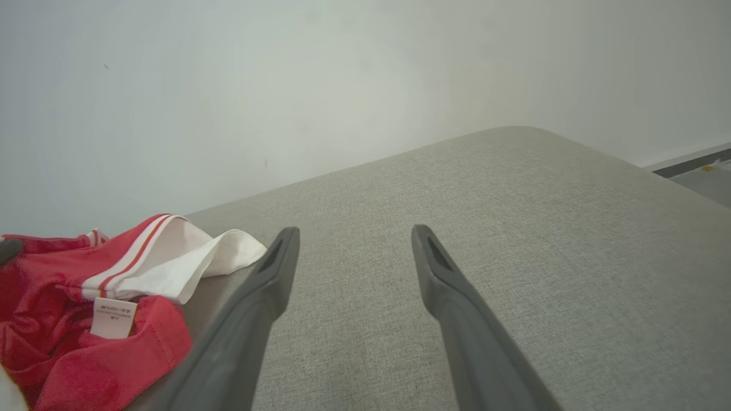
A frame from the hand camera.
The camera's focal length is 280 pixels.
**Question:** I'm trying to figure out how much farther back the spot at pixel x=165, y=37 is than the garment at x=85, y=297. Any idea in millimeters? Roughly is fine.
**Answer:** 258 mm

**Question:** How far is it from the garment at x=85, y=297 over to the spot at pixel x=574, y=241 in millimeters? Roughly is fine.
**Answer:** 362 mm

**Question:** Give the 3D distance separating the spot at pixel x=165, y=37 and the spot at pixel x=312, y=321. Measure in millimeters. Roughly is fine.
**Answer:** 545 mm

**Question:** Tell me how far into the scene the spot at pixel x=181, y=24 sits, measured from the camera. Measure in millimeters. Roughly is fine.
**Answer:** 442 mm

**Question:** Which has more distance from the camera: the spot at pixel x=425, y=274 or the spot at pixel x=574, y=241?
**Answer:** The spot at pixel x=574, y=241

**Question:** camera to the spot at pixel x=312, y=321 distance pls
Measure in millimeters. Roughly is fine.
**Answer:** 205 mm

**Question:** If you stretched a string from the spot at pixel x=360, y=342 straight to the spot at pixel x=338, y=342, how long would it be in millimeters? Roughly is fine.
**Answer:** 15 mm

